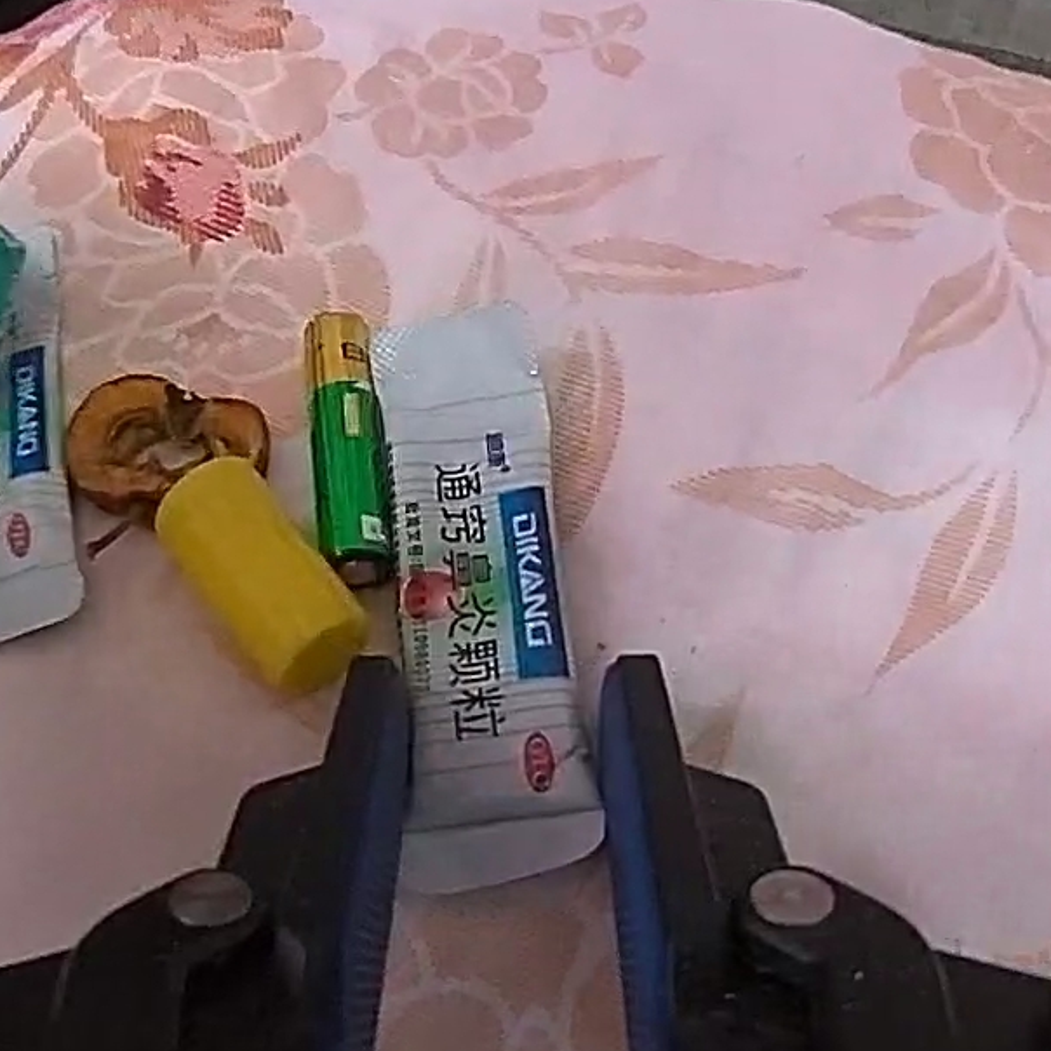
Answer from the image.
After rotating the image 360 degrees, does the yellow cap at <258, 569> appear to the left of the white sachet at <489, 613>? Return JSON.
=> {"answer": "yes"}
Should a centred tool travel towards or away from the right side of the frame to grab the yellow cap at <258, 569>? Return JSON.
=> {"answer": "away from"}
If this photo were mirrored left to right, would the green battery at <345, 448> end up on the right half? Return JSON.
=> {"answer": "yes"}
